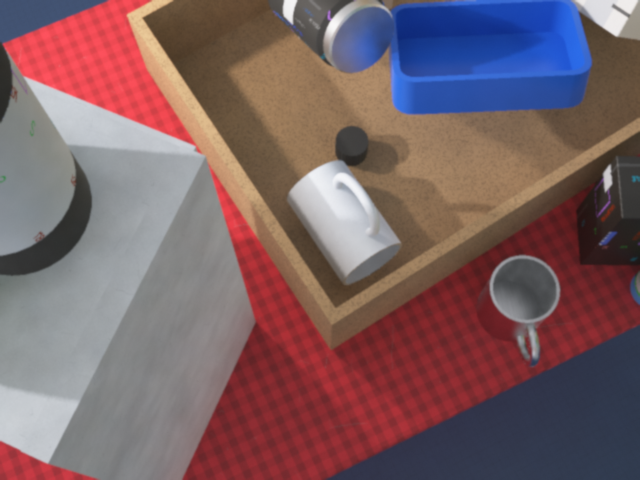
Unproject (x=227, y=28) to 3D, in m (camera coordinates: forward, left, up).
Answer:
(1.112, 0.110, 0.251)

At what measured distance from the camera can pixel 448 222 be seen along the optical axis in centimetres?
104.5

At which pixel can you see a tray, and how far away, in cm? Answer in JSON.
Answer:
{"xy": [487, 50], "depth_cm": 101.0}

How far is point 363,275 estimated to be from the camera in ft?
3.355

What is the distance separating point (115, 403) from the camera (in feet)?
2.006

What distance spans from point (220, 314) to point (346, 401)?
0.748 feet

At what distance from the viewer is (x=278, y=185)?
3.478ft

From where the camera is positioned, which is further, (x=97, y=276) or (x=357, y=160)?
(x=357, y=160)

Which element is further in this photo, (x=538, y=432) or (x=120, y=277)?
(x=538, y=432)

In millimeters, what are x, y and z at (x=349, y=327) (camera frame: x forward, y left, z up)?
(954, -30, -89)

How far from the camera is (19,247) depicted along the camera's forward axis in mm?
521

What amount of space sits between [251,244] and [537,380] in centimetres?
102.0

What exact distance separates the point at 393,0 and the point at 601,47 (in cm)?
25.3

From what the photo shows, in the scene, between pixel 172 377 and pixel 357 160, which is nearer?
pixel 172 377

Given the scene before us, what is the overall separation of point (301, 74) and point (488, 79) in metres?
0.262

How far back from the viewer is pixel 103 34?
112.5 centimetres

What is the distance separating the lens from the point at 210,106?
1.091 meters

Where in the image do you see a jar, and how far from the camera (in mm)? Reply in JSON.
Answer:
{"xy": [340, 29], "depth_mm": 916}

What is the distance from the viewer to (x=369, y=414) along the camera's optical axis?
38.69 inches
